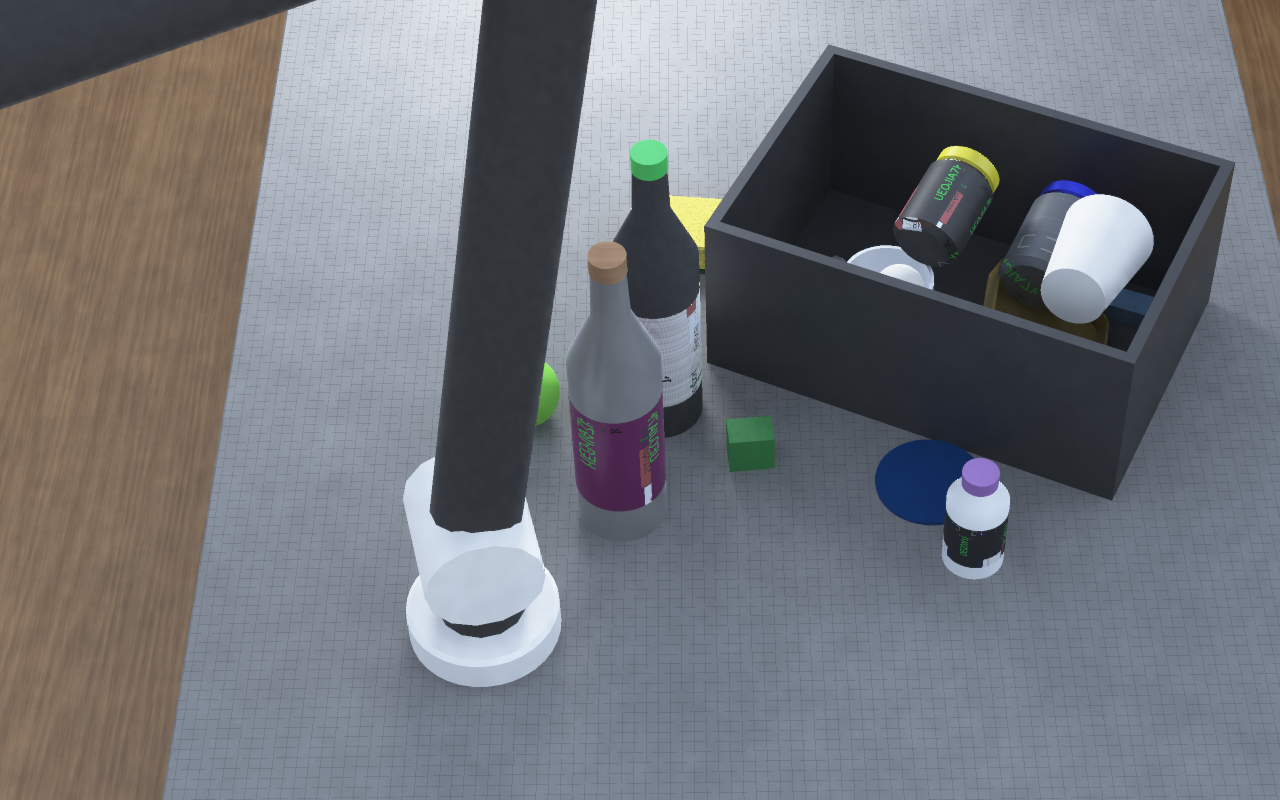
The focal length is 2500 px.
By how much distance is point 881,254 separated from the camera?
218.7cm

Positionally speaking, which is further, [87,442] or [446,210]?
[87,442]

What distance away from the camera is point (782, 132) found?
86.37 inches

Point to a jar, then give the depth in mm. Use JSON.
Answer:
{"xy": [946, 206], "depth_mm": 2122}

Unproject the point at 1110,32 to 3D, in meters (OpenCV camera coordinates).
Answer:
(0.475, -0.371, 2.526)

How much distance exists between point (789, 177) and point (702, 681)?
0.500 meters

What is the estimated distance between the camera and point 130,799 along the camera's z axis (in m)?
2.764

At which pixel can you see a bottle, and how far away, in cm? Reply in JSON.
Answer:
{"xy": [664, 284], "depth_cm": 204.3}

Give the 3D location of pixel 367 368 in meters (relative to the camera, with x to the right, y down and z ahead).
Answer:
(-0.245, -0.028, 2.250)

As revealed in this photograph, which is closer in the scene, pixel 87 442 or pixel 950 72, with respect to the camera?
pixel 950 72

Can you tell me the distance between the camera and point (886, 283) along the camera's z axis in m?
2.061

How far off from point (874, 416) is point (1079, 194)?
26.2cm

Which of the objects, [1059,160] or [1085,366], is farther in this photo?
[1059,160]

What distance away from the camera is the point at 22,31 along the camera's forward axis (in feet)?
4.888

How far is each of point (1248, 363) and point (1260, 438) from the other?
88 mm

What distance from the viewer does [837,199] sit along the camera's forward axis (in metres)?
2.372

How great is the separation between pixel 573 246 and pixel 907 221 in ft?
1.194

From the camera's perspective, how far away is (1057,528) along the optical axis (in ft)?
6.886

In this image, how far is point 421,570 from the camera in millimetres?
1930
